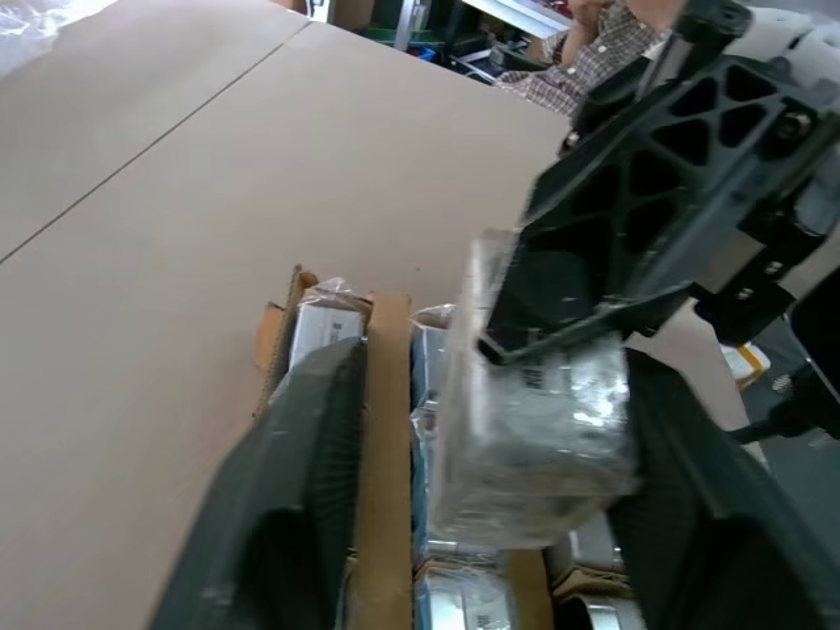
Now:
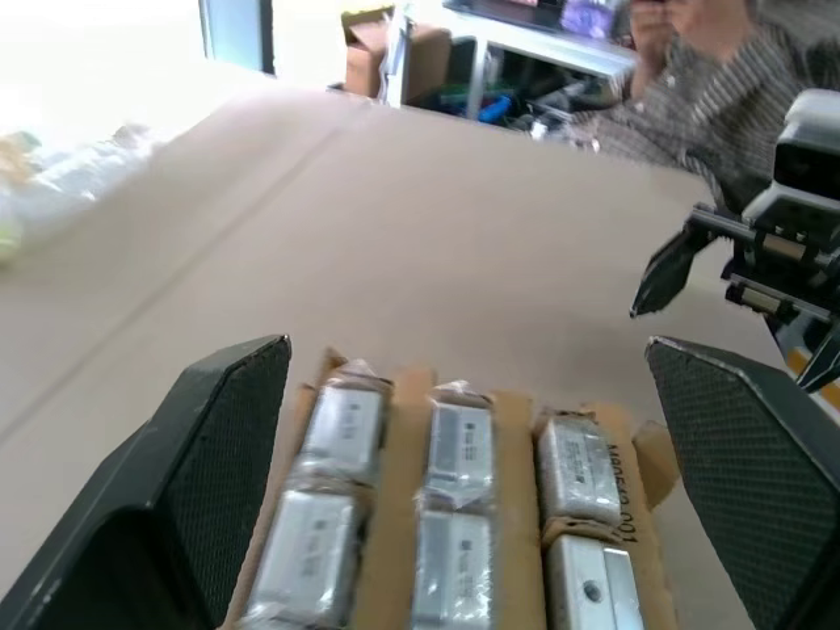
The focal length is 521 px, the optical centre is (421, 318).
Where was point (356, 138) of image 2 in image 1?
[298, 56]
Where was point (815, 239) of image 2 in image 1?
moved
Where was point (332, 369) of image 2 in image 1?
[306, 287]
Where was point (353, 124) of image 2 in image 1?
[293, 40]
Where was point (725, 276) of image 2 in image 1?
moved
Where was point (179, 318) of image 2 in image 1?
[108, 225]
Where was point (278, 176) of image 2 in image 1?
[214, 84]
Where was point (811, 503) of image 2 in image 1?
on the gripper
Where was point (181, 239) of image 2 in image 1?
[103, 138]
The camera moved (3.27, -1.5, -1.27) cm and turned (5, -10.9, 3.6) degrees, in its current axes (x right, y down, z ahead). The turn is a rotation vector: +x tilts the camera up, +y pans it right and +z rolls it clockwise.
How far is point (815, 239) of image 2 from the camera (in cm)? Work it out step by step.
In image 1: it moved, so can't triangulate
Depth ≈ 24.5 cm
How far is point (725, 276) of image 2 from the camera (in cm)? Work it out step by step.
In image 1: it moved, so can't triangulate
Depth ≈ 28.3 cm
